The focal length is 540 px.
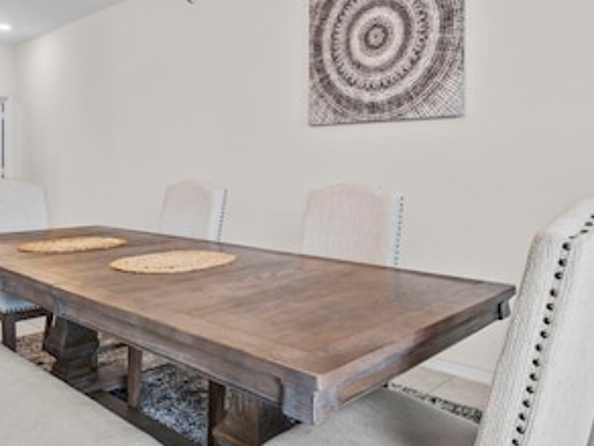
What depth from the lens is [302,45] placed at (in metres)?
3.56

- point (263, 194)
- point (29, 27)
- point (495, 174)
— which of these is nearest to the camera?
point (495, 174)

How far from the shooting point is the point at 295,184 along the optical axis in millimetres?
3642

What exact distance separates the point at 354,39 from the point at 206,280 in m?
2.17

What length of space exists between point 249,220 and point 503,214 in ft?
5.66

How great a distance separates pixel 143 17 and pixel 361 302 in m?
4.10

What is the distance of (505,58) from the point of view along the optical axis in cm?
280

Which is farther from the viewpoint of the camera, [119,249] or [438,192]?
[438,192]

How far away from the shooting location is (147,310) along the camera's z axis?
4.02 ft

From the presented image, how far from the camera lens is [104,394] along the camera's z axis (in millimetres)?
2415

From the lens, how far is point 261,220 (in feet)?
12.6

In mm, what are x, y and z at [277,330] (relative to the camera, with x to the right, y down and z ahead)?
(-46, 219, 1127)

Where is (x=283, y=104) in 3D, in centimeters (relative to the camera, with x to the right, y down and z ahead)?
(-11, -80, 367)

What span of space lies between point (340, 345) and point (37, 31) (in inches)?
237

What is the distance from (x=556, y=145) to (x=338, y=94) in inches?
48.8

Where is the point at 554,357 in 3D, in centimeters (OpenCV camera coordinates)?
(38, 20, 89)

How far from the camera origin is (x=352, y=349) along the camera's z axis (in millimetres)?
1027

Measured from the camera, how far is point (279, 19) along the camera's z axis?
3.65 metres

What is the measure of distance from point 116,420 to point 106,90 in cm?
439

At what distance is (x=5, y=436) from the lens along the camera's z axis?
1136 mm

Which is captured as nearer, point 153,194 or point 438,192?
point 438,192

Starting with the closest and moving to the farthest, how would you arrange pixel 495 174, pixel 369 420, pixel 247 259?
pixel 369 420, pixel 247 259, pixel 495 174

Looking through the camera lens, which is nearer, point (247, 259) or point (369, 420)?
point (369, 420)
